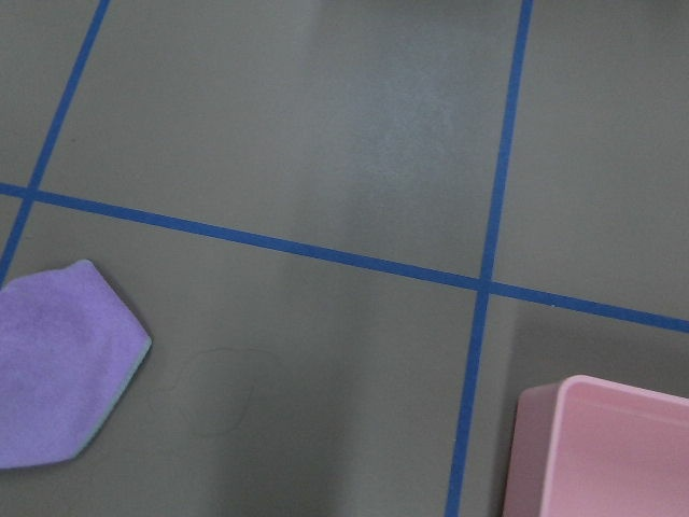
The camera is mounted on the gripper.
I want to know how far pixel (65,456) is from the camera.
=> About 37.3 centimetres.
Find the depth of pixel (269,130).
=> About 44.4 centimetres.
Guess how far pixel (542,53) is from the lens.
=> About 45.7 centimetres.
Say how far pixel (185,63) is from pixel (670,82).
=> About 44.3 centimetres.
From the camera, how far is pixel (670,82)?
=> About 44.9 centimetres.
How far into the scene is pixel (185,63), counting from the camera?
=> About 46.1 centimetres.
